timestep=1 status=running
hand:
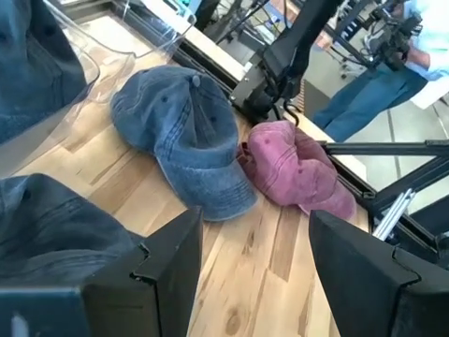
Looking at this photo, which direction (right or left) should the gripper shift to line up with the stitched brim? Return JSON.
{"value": "left"}
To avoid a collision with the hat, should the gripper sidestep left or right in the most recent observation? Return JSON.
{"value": "right"}
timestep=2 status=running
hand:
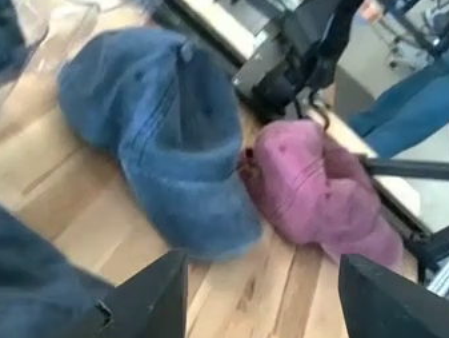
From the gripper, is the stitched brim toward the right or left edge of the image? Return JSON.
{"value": "left"}
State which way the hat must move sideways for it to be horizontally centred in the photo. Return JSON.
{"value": "right"}
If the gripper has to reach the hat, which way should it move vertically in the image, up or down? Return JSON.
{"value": "up"}
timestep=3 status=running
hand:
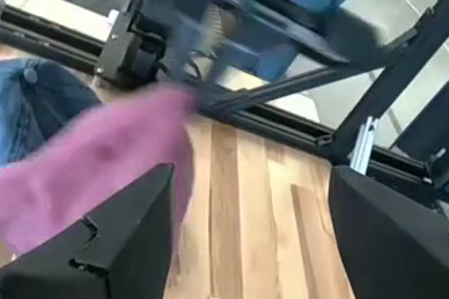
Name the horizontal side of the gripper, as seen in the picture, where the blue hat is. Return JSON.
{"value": "left"}
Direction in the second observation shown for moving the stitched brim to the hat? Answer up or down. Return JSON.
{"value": "up"}
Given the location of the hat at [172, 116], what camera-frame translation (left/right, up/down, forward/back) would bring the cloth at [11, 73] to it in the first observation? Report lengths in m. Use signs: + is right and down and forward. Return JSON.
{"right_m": 0.122, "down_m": 0.016, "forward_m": 0.133}
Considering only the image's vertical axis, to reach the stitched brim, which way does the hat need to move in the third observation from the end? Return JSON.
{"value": "down"}
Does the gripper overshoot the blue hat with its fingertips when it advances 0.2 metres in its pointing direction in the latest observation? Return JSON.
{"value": false}
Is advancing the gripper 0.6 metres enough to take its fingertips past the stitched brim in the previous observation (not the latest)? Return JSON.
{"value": true}
